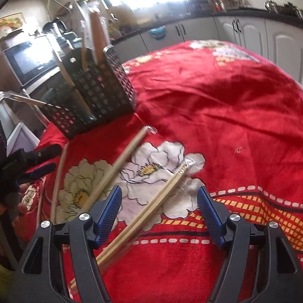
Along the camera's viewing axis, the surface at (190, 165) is 137 mm out.
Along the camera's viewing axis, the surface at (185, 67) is 276 mm out.
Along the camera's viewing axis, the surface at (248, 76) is 162 mm out.
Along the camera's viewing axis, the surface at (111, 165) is 183 mm out.
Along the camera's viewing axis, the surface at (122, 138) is 207 mm out.
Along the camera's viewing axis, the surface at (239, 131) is 132 mm out.
